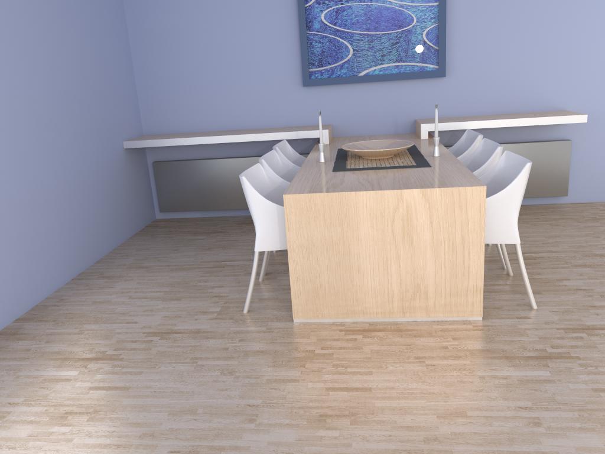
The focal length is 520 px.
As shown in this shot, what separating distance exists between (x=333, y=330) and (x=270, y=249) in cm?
57

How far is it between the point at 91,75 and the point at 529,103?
3.70m

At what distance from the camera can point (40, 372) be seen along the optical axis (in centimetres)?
255

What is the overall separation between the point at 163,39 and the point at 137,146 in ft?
3.40

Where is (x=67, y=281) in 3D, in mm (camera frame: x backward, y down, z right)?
(-3714, 383, -1669)

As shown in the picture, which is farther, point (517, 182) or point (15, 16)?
point (15, 16)

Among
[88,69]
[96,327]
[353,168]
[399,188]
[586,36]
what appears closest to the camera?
[399,188]

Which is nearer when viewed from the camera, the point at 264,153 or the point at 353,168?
the point at 353,168

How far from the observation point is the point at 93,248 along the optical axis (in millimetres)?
4086

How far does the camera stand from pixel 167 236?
4678 mm

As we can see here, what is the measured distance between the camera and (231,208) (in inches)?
201

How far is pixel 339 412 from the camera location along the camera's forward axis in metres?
2.08

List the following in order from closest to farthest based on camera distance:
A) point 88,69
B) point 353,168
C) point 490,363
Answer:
point 490,363 → point 353,168 → point 88,69

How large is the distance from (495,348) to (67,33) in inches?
140

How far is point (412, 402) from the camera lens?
2.11 meters

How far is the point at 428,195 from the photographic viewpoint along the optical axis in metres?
2.59

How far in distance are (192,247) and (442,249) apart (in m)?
2.29

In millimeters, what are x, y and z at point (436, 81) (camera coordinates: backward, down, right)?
(-4646, -1286, 1187)

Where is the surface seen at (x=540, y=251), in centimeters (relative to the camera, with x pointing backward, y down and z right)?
(-366, 17, 167)

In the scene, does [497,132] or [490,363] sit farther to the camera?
[497,132]

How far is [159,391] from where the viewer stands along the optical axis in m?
2.32

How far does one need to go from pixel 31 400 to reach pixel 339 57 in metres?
3.56

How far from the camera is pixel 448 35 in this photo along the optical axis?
4524 millimetres
